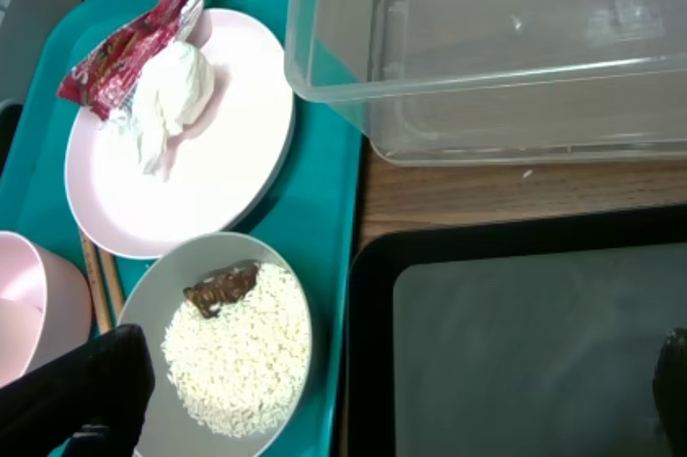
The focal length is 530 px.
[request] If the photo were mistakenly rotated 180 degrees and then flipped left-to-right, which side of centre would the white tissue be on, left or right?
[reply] Left
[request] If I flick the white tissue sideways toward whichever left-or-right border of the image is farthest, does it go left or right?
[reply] Right
